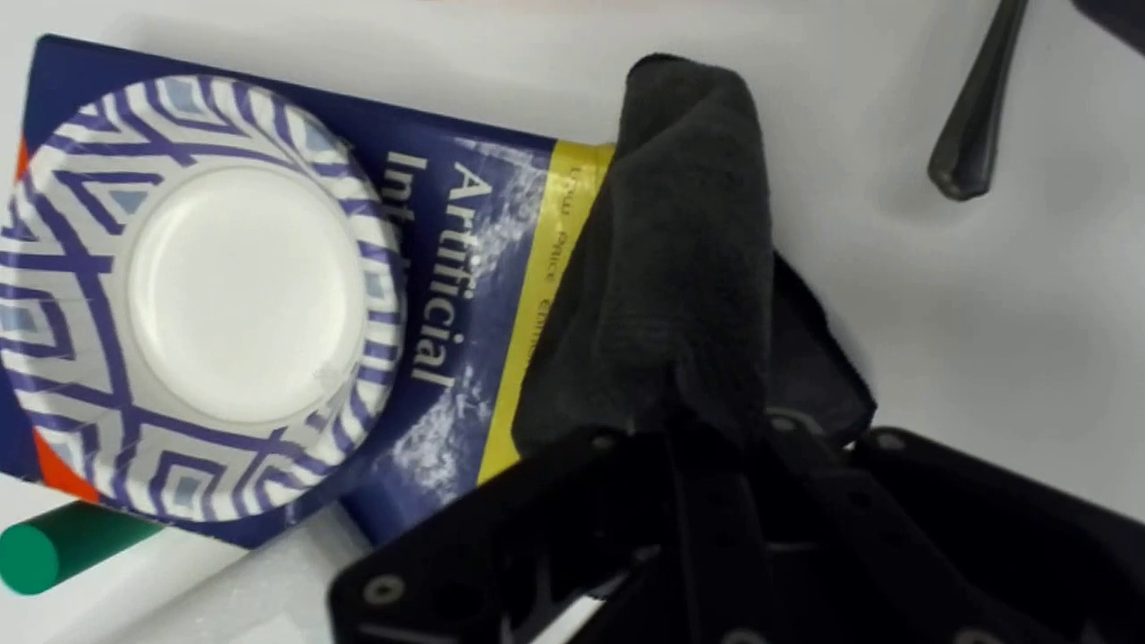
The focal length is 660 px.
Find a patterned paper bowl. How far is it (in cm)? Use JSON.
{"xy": [241, 294], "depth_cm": 25.4}
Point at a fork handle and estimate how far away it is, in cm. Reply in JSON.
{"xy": [979, 108], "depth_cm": 24.7}
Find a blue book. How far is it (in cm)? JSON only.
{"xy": [464, 267], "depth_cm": 24.0}
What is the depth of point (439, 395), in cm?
24.6
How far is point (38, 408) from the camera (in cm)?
23.3
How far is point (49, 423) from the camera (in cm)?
23.2
